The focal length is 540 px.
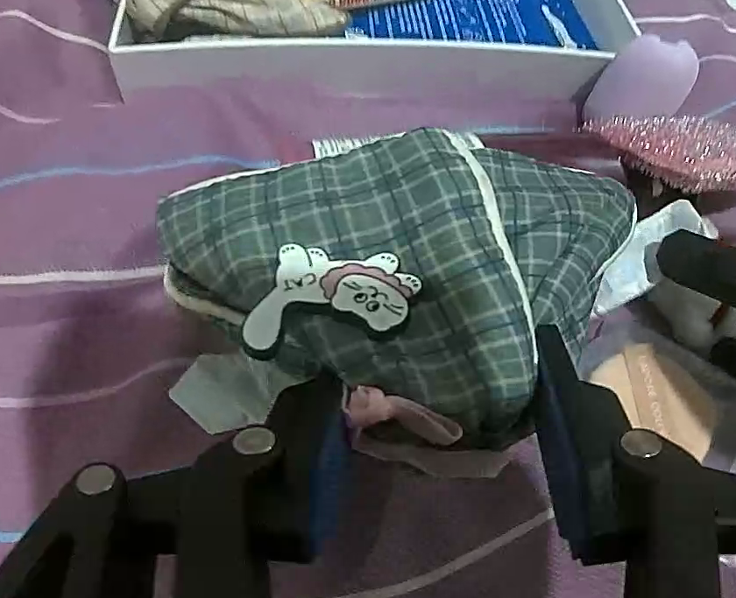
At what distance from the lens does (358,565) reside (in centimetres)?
13.7

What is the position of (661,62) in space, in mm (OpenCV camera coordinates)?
(135, -107, 205)

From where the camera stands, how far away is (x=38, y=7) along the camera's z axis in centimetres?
18.8

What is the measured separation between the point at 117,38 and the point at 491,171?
6.56 inches

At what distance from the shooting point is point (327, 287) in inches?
4.22

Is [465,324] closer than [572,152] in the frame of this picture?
Yes

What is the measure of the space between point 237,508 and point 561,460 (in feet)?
0.173

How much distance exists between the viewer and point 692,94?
0.261m

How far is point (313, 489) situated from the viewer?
0.080 meters

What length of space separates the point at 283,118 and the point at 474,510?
0.540 feet

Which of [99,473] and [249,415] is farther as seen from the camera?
[249,415]

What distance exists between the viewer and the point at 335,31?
20.2 cm

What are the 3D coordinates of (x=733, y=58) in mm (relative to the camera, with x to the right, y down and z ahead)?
(240, -153, 269)

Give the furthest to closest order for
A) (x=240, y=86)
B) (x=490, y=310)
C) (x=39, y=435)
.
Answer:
(x=240, y=86), (x=39, y=435), (x=490, y=310)

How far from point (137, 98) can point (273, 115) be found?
61mm

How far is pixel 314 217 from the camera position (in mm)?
117

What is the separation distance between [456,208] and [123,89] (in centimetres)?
16.9

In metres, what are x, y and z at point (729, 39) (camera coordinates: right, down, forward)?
(0.260, -0.181, 0.291)

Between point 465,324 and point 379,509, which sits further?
point 379,509

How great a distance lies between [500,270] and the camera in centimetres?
10.7

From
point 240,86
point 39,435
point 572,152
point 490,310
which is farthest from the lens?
point 240,86

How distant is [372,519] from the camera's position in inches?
5.74

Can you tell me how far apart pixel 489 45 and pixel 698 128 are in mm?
107
